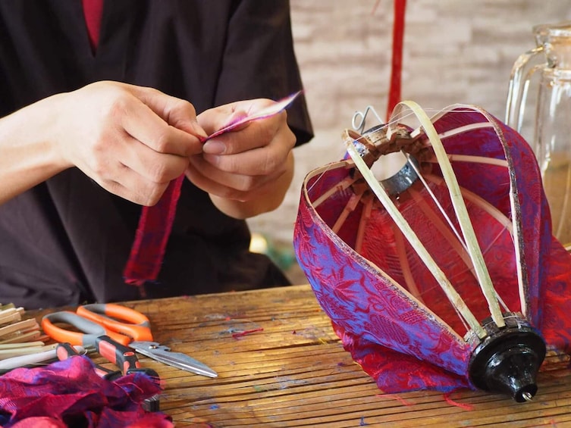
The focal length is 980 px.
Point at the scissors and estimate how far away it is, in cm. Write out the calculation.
Pixel: (117, 332)
Edge pixels: (45, 315), (216, 373)
Size in pixels = sqrt((216 - 45)^2 + (373 - 315)^2) = 181 px
Actual size ≈ 19.2 cm
Depth = focal length * actual size / size in pixels = 980 * 19.2 / 181 = 104.0 cm
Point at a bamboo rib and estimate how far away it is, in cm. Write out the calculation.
Pixel: (460, 211)
Edge pixels: (415, 102), (503, 325)
Size in pixels = sqrt((503 - 415)^2 + (325 - 102)^2) = 240 px
Actual size ≈ 22.1 cm
Depth = focal length * actual size / size in pixels = 980 * 22.1 / 240 = 90.2 cm
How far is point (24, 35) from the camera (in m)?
1.221
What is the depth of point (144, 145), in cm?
96.3
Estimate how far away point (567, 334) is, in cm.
93.8
